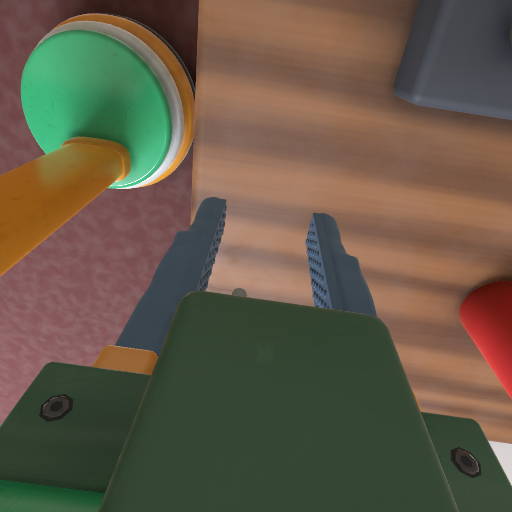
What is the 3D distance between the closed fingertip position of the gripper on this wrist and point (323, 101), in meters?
0.116

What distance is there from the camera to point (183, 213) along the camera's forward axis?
3.759 feet

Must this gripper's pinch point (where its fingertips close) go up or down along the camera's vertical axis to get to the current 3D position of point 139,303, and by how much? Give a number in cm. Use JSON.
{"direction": "down", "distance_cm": 3.0}

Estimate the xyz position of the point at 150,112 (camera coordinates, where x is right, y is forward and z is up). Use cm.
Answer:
(-24.4, 79.5, 33.2)

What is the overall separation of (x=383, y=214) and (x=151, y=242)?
105.0 centimetres

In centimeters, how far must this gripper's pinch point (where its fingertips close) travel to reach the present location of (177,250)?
6.1

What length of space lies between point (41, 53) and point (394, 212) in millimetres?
846

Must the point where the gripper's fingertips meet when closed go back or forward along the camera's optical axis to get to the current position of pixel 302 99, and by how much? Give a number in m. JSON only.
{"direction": "forward", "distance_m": 0.065}

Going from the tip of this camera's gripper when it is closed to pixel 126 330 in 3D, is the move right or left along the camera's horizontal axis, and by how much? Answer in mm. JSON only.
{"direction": "left", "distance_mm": 37}

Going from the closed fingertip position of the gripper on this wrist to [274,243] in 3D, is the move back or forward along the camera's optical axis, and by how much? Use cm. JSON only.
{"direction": "forward", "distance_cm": 12.5}

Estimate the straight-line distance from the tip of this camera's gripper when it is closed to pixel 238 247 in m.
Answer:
0.131

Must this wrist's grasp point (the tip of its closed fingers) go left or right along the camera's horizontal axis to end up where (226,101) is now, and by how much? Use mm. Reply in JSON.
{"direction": "left", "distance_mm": 26}

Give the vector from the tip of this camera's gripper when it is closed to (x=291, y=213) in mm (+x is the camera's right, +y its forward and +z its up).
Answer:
(23, 109, 17)

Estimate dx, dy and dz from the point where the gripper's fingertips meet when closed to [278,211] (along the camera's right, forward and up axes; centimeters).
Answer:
(1.3, 10.9, 1.9)

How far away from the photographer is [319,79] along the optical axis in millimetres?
226

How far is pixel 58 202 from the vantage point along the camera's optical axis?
1.923ft

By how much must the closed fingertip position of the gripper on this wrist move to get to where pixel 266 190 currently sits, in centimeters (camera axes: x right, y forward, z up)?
(0.3, 10.0, 3.4)

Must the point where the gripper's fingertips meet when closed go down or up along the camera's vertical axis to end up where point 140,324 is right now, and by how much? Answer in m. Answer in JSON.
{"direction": "down", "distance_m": 0.034}

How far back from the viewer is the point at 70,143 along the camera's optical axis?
807 millimetres

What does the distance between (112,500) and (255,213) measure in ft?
0.845
